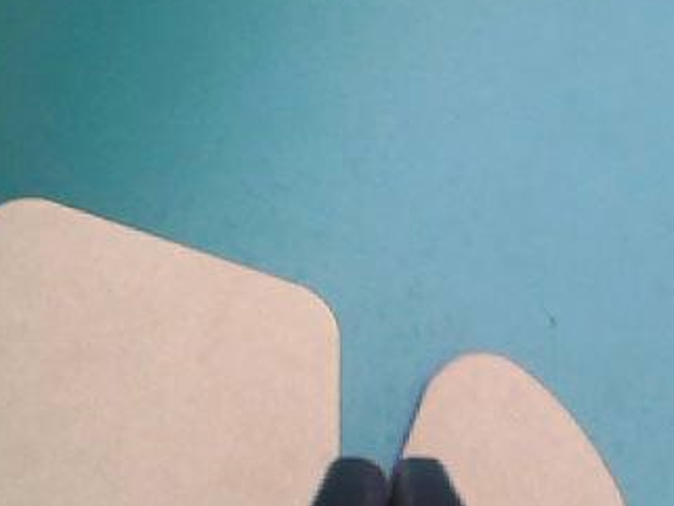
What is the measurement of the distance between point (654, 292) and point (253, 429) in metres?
0.148

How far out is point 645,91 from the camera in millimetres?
383

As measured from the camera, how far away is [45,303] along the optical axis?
35.1 cm

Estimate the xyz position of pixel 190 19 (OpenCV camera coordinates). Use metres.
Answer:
(-0.053, -0.085, 0.382)

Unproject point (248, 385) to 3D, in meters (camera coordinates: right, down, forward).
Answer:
(-0.029, 0.044, 0.348)

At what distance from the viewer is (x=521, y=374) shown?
355mm

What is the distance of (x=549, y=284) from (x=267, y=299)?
9.9 centimetres

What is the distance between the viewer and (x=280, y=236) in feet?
1.195

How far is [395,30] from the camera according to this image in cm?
38.5

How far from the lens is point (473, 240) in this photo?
36.7cm

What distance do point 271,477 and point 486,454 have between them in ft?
0.238

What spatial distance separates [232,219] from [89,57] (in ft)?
0.259

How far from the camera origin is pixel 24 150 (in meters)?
0.368

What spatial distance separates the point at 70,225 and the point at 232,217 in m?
0.055

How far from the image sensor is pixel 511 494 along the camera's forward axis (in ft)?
1.135

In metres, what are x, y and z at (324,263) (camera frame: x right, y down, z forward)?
(-0.004, 0.004, 0.362)

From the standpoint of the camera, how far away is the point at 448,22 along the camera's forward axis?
38.6cm

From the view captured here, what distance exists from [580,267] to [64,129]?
7.44 inches
